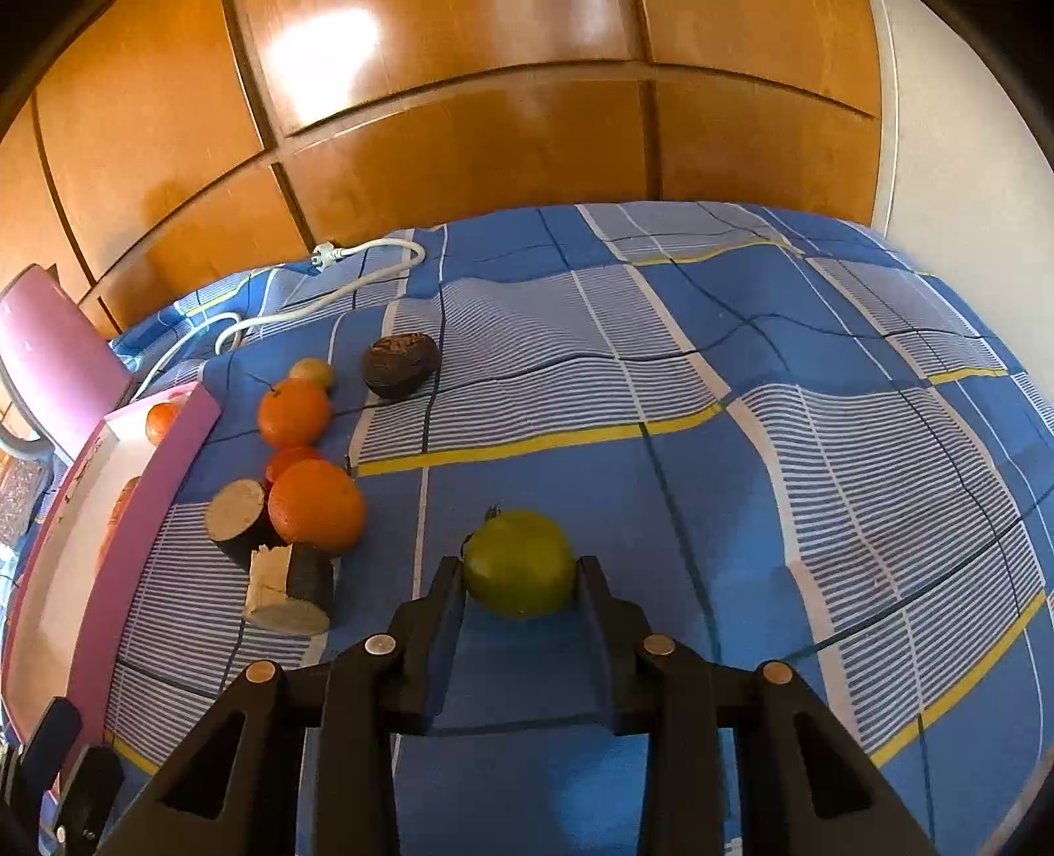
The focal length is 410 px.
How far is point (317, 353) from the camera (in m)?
0.24
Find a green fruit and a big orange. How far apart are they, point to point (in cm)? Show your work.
Green fruit: pixel (520, 565), depth ≈ 10.8 cm
Big orange: pixel (317, 505), depth ≈ 12.9 cm
Difference in the image plane ≈ 7.2 cm
Depth difference = 12.9 - 10.8 = 2.1 cm
Total distance = sqrt(difference in the image plane^2 + depth difference^2) = sqrt(7.2^2 + 2.1^2) = 7.5 cm
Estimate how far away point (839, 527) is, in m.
0.12
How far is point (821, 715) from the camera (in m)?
0.05
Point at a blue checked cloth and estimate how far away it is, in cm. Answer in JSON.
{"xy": [757, 461], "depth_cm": 12.9}
